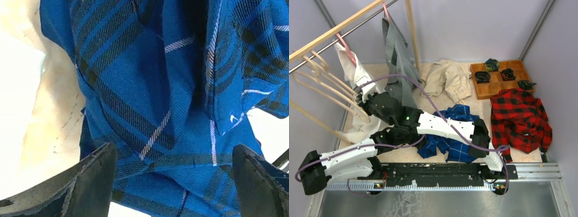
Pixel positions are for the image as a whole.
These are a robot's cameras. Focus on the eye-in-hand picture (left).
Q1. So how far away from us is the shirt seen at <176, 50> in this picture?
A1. It's 13.6 centimetres away.

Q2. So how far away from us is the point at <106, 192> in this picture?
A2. It's 13.1 centimetres away.

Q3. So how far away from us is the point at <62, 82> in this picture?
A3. It's 20.8 centimetres away.

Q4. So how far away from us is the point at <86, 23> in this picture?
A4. It's 15.3 centimetres away.

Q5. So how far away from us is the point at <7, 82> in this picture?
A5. It's 18.0 centimetres away.

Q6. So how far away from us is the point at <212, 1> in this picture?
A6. It's 9.6 centimetres away.

